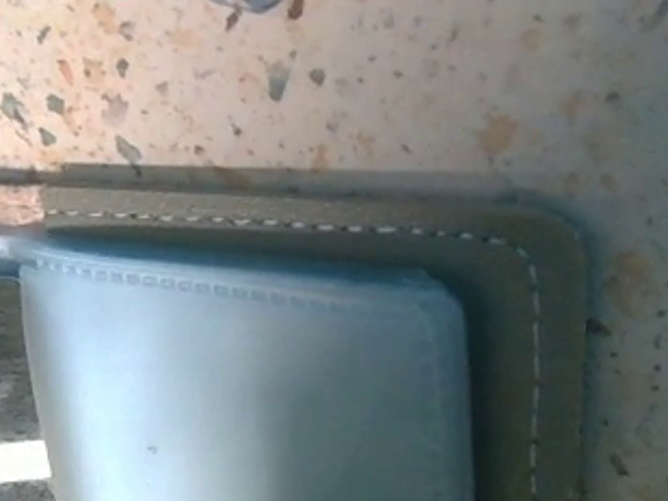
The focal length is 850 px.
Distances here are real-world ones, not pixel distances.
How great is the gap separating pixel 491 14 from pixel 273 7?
21 millimetres

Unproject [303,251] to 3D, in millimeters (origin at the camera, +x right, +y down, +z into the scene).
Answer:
(-3, 0, 86)

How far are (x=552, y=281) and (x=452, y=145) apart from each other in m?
0.015

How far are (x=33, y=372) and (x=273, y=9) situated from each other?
52 mm

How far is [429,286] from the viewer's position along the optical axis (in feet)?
0.259

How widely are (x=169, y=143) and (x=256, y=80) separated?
12 mm

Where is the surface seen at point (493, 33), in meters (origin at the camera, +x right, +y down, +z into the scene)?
(0.014, -0.018, 0.073)

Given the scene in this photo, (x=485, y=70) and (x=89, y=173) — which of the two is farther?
(x=89, y=173)

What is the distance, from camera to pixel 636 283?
73mm

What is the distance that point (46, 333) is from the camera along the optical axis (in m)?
0.101

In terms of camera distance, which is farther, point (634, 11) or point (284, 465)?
point (284, 465)

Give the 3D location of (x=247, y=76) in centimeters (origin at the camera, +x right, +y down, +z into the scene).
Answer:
(-0.8, -1.6, 8.4)

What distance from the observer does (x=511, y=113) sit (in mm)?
74

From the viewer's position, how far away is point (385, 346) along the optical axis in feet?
0.266

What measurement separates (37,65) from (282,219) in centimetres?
3.1

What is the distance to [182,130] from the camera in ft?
0.291

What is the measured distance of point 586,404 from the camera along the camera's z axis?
7.8 centimetres

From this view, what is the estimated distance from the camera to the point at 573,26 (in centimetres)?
7.0

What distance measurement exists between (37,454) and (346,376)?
0.046m

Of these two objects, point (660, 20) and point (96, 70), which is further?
point (96, 70)

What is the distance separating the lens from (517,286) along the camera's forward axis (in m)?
0.076
